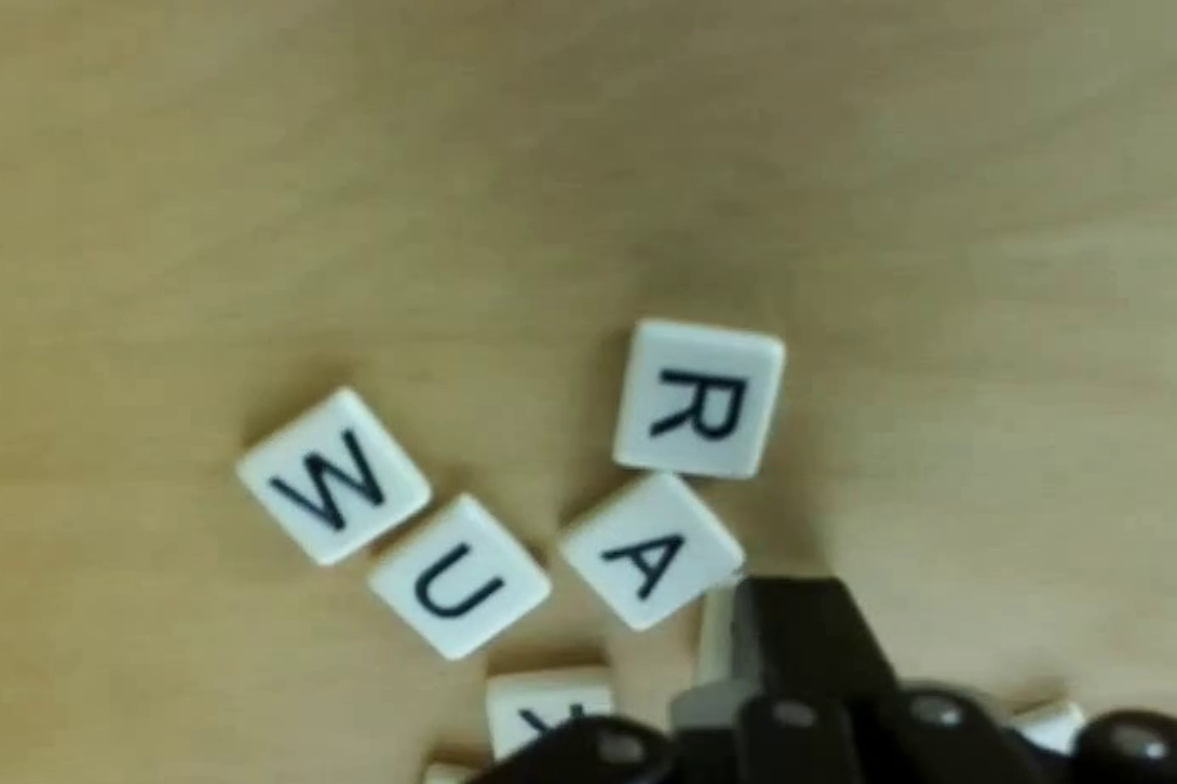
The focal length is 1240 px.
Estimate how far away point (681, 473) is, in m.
0.163
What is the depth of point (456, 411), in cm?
15.9
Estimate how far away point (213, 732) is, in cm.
18.4
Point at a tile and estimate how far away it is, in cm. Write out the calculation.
Position in the image: (333, 477)
Edge pixels: (294, 421), (373, 539)
Size in the image = √((373 − 294)² + (539 − 421)²) = 142 px
Physical size ≈ 1.9 cm
Depth = focal length × physical size ÷ size in the image = 1240 × 1.9 ÷ 142 = 16.6 cm
